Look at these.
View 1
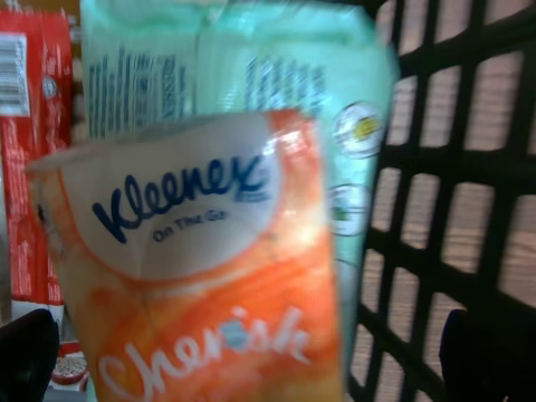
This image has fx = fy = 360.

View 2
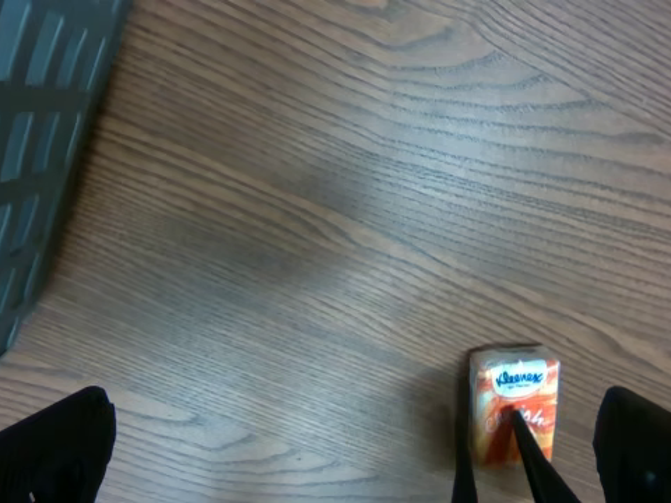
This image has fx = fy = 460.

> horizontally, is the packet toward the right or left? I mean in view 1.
Left.
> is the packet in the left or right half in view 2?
Right.
